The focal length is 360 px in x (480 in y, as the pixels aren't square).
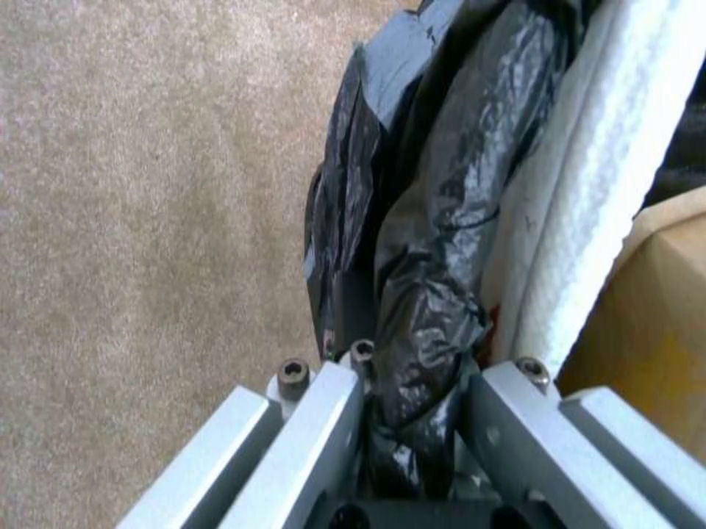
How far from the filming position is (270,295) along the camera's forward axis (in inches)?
15.86

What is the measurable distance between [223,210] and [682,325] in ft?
1.249

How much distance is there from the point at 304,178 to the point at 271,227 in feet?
0.226

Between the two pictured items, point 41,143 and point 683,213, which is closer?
point 683,213

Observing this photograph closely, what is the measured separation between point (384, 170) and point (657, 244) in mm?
82

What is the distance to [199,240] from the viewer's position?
1.238 ft

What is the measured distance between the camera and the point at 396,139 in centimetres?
10.5

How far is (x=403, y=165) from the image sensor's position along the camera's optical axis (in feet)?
0.342

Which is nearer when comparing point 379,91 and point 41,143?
point 379,91

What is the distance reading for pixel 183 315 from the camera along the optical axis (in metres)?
0.356

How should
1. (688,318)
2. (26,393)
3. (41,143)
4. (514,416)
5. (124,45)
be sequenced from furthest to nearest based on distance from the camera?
1. (124,45)
2. (41,143)
3. (26,393)
4. (688,318)
5. (514,416)

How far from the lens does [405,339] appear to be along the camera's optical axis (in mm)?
80

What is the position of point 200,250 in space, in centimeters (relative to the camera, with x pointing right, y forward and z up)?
(-15.7, 37.6, 1.0)

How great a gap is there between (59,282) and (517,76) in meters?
0.380

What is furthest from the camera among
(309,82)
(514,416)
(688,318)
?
(309,82)

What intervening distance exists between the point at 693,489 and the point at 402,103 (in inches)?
3.48

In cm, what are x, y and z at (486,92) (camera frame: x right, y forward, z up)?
(3.0, 7.8, 2.8)

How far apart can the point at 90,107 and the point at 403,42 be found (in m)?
0.371

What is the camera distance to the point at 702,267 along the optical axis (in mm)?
97

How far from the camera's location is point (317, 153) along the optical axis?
1.529 feet

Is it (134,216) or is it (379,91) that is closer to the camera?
(379,91)

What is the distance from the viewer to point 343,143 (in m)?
0.118

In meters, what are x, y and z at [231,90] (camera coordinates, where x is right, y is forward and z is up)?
(-0.143, 0.429, 0.156)
